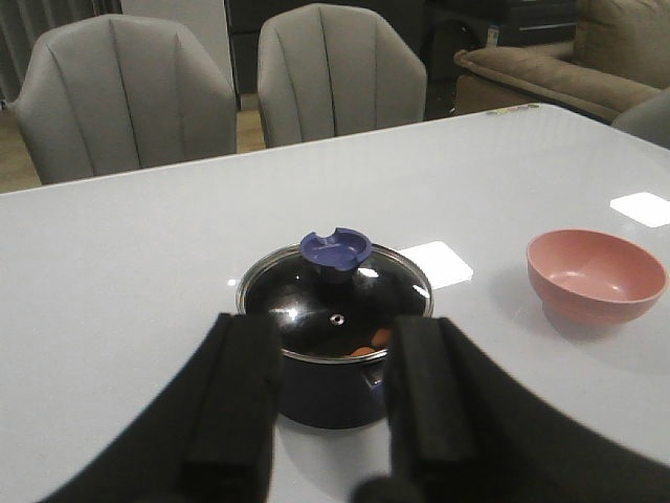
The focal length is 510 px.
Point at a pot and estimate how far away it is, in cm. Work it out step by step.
Position in the image: (333, 290)
Endpoints: (282, 413), (364, 235)
Size in the image = sqrt((364 - 282)^2 + (413 - 235)^2) = 196 px
Physical size: about 16.5 cm
Depth = focal length * physical size / size in the image = 510 * 16.5 / 196 = 42.9 cm
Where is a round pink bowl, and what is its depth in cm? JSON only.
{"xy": [597, 278], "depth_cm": 56.9}
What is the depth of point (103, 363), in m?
0.508
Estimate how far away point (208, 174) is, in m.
0.867
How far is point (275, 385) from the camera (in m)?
0.101
